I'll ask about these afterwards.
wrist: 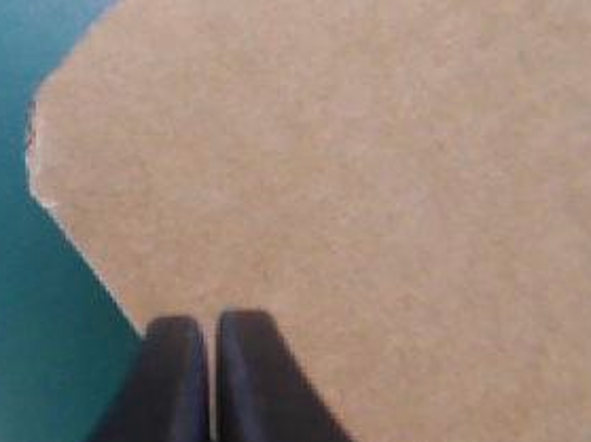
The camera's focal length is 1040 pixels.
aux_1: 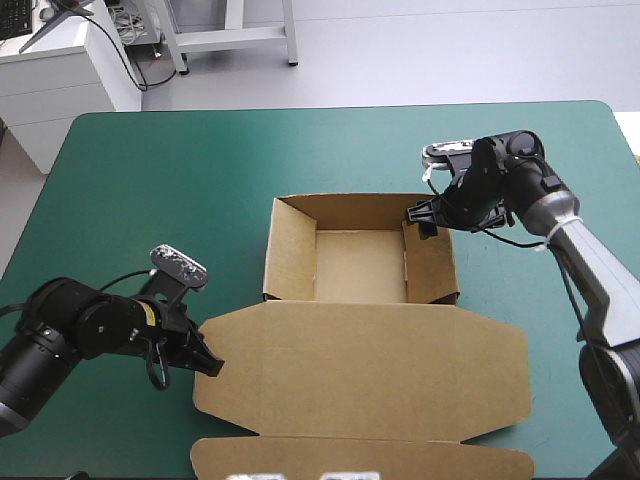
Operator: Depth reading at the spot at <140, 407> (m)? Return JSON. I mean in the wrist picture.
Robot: {"result_m": 0.095}
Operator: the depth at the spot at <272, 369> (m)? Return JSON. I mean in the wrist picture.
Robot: {"result_m": 0.103}
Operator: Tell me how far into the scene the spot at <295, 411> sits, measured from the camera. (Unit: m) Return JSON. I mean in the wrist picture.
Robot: {"result_m": 0.095}
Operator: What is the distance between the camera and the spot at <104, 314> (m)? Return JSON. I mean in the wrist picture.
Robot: {"result_m": 0.250}
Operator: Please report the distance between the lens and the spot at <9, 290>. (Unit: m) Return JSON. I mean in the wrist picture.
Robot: {"result_m": 0.247}
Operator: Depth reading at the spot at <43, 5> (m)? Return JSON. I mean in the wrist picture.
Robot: {"result_m": 0.243}
